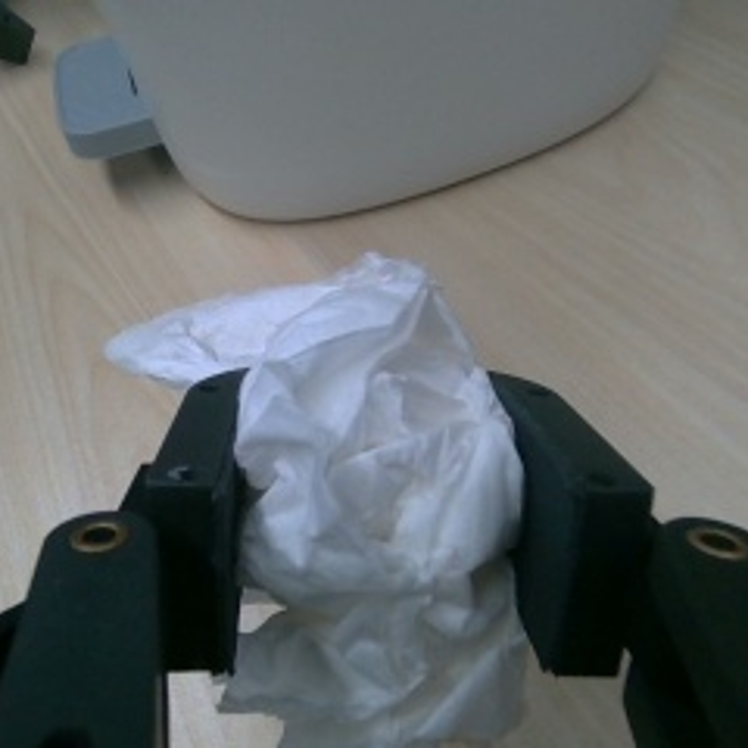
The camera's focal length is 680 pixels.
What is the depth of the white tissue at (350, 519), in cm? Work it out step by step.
Physical size ≈ 3.4 cm
Endpoints: (242, 554), (519, 467)
Size in pixels = √((519 - 242)² + (554 - 467)²) = 290 px
Depth = focal length × physical size / size in pixels = 680 × 3.4 / 290 = 8.0 cm
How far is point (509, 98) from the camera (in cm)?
19.8
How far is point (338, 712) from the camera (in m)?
0.081
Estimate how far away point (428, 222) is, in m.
0.213
